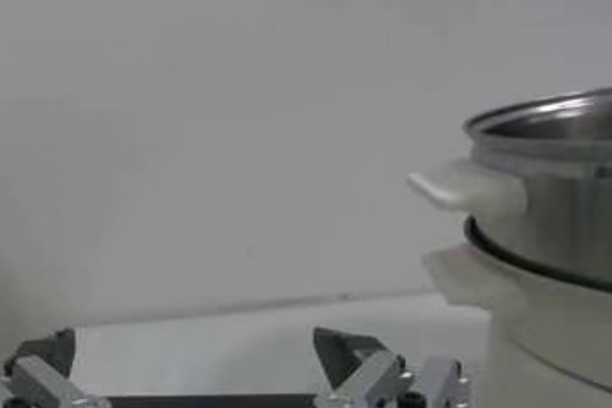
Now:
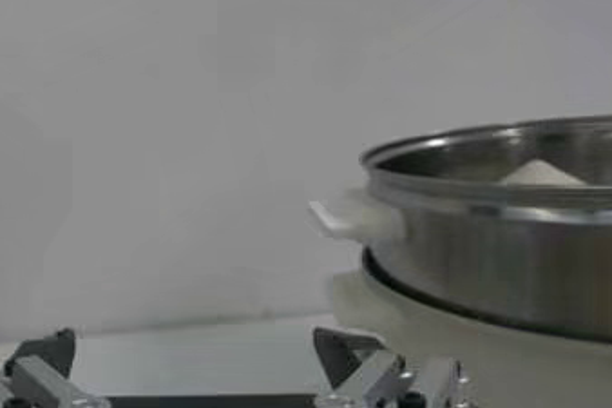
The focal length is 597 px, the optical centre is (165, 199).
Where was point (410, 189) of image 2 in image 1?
[526, 154]
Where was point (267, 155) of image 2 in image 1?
[345, 130]
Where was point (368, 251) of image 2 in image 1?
[473, 224]
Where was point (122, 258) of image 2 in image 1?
[196, 240]
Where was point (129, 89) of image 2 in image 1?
[200, 68]
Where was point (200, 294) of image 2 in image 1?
[276, 276]
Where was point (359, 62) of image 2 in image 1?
[444, 29]
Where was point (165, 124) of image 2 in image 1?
[238, 102]
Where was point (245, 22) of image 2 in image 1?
out of view
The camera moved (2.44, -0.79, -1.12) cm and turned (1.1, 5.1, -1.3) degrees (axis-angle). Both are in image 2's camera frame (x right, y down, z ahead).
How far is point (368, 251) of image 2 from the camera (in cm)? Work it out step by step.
Same point in image 1: (473, 224)
Lens distortion: small
With the camera's turn undone = (473, 224) rotated by (-1.1, -5.1, 1.3) degrees = (408, 240)
Shift in x = 408 - 368 = 40 px
Pixels from centre = 408 - 165 = 243 px
Depth = (focal length * move right - pixels from centre * move ahead) / shift = (597 * 2.44 - 243 * (-1.12)) / 40 = (1456.68 - (-272.16)) / 40 = 1728.84 / 40 = 43.2 cm
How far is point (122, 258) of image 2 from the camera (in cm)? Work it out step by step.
Same point in image 1: (196, 240)
Lens distortion: small
With the camera's turn undone = (196, 240) rotated by (-1.1, -5.1, 1.3) degrees = (142, 252)
Shift in x = 142 - 122 = 20 px
Pixels from centre = 142 - 165 = -23 px
Depth = (focal length * move right - pixels from centre * move ahead) / shift = (597 * 2.44 - (-23) * (-1.12)) / 20 = (1456.68 - 25.76) / 20 = 1430.92 / 20 = 71.5 cm
